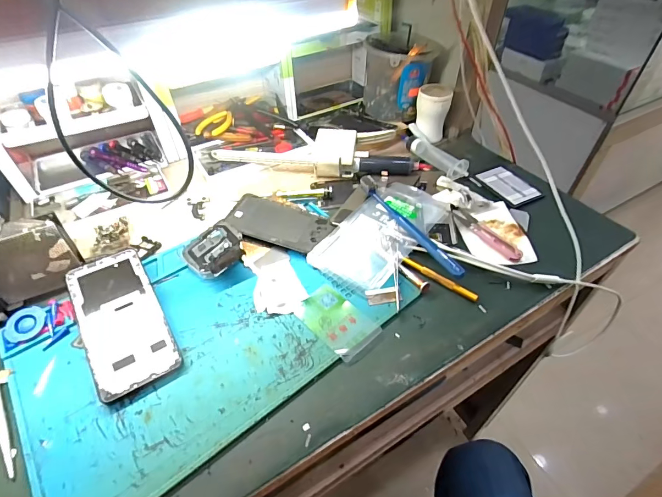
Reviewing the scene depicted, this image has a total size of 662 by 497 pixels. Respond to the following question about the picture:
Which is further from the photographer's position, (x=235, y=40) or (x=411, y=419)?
(x=235, y=40)

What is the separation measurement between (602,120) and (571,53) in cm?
21.1

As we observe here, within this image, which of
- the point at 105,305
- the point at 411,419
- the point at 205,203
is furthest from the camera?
the point at 205,203

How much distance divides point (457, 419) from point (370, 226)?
0.839 m

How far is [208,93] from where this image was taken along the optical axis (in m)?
0.698

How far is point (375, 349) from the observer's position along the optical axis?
377mm

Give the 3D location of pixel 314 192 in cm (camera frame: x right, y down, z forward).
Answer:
(-2.3, -8.0, 53.9)

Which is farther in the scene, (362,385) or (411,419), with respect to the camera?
(411,419)

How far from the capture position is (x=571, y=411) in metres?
1.115

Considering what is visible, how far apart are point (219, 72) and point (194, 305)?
0.374 m

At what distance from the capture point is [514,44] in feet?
3.846

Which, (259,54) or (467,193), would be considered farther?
(259,54)

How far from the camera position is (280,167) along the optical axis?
597 millimetres

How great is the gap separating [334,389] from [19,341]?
321 millimetres

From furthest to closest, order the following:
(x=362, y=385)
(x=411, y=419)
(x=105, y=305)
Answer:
(x=411, y=419)
(x=105, y=305)
(x=362, y=385)

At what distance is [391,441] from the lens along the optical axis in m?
0.464

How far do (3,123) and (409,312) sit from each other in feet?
1.863

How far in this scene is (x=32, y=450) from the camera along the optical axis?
0.314 meters

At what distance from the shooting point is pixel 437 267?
0.442 m

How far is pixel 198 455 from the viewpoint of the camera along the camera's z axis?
1.013 feet

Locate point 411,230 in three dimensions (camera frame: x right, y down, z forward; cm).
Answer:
(9.9, -2.2, 46.3)

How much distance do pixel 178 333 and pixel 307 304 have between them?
0.452 ft

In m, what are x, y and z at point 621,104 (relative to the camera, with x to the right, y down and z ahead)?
(0.756, -0.375, 0.978)
